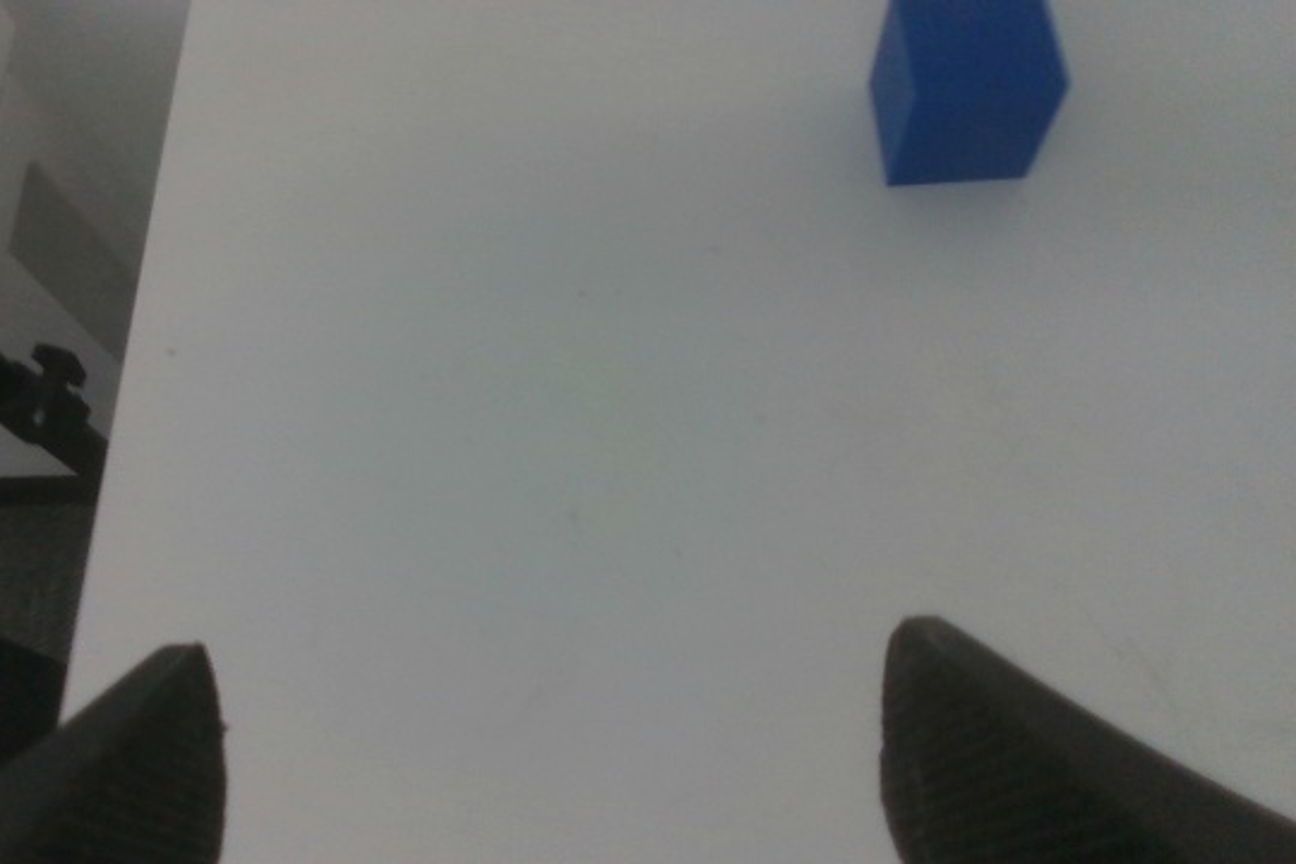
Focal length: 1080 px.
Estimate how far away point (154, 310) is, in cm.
43.0
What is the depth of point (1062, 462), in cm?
35.7
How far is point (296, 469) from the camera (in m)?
0.393
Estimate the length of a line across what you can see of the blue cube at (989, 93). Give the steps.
Physical size ≈ 7.2 cm
Edges: (870, 93), (1064, 93)
Size in the image = 1064 - 870 = 194 px
